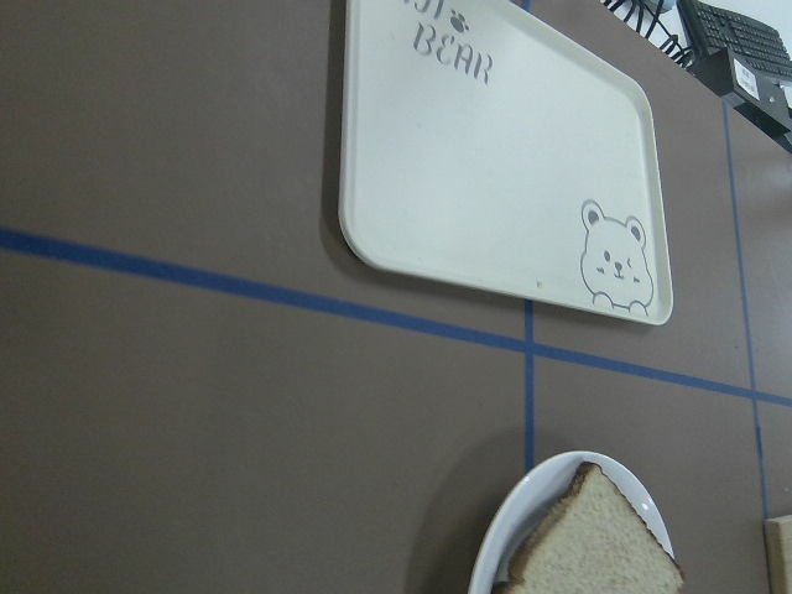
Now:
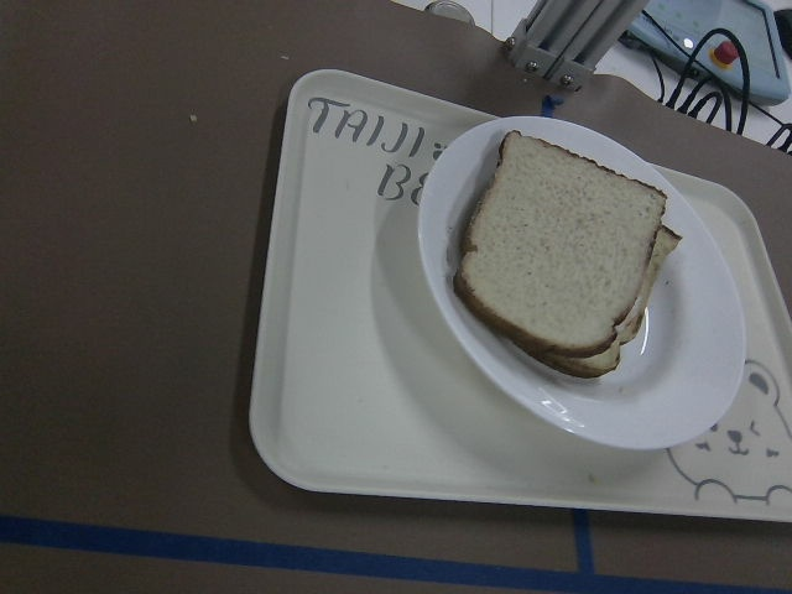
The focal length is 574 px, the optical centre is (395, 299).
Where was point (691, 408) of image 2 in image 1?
[597, 239]
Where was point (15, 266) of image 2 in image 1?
[137, 45]
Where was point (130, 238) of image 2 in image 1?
[225, 36]
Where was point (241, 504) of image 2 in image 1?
[328, 267]
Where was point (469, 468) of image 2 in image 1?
[467, 261]
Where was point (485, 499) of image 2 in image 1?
[479, 282]
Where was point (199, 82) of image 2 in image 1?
out of view
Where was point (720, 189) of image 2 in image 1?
[630, 80]
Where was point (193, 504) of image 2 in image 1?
[297, 264]
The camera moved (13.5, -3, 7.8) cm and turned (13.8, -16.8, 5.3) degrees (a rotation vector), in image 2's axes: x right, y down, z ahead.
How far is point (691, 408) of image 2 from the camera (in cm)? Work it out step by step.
Same point in image 1: (597, 239)
Lens distortion: small
Corrected for the turn = (597, 239) rotated by (-13.8, 16.8, -5.3) degrees = (814, 350)
Shift in x = 814 - 691 = 123 px
Pixels from centre = 814 - 395 = 419 px
Depth = (focal length × move right - pixels from centre × move ahead) / shift = (574 × 13.5 - 419 × 7.8) / 123 = (7749 - 3268.2) / 123 = 4480.8 / 123 = 36.4 cm
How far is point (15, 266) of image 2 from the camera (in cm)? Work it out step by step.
Same point in image 1: (137, 45)
Lens distortion: small
Corrected for the turn = (137, 45) rotated by (-13.8, 16.8, -5.3) degrees = (318, 225)
Shift in x = 318 - 15 = 303 px
Pixels from centre = 318 - 395 = -77 px
Depth = (focal length × move right - pixels from centre × move ahead) / shift = (574 × 13.5 - (-77) × 7.8) / 303 = (7749 - (-600.6)) / 303 = 8349.6 / 303 = 27.6 cm
